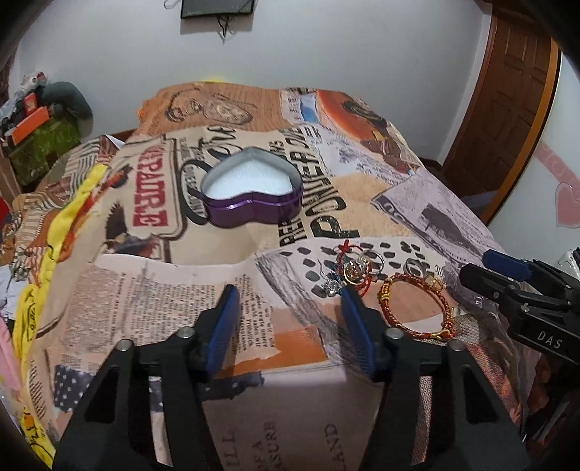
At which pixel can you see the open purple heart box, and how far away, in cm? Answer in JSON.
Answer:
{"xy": [252, 194], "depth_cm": 19.8}

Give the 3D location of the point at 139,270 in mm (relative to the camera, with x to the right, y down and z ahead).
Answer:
(-124, 30, 151)

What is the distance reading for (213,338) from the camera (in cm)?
7.4

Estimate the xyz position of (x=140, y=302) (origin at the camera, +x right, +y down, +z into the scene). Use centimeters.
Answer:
(-11.1, 5.1, 13.2)

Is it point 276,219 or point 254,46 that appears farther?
point 254,46

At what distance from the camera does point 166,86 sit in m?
0.97

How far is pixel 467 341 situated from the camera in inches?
3.94

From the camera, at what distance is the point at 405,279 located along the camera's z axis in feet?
0.52

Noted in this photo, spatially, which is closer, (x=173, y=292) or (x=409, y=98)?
(x=173, y=292)

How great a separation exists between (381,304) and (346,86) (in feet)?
5.05

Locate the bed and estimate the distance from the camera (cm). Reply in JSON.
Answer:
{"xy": [152, 290], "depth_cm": 14.3}

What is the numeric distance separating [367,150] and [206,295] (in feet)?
1.35

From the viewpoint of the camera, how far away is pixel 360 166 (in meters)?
0.28

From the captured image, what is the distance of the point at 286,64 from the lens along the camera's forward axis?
3.490 feet

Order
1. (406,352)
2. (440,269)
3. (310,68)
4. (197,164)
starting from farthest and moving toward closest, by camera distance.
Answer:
(310,68) > (197,164) > (440,269) > (406,352)

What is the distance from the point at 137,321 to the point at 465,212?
0.47m

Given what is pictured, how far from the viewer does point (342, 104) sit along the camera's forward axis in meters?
0.63

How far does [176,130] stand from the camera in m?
0.38

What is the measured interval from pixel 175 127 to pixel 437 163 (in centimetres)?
233.7
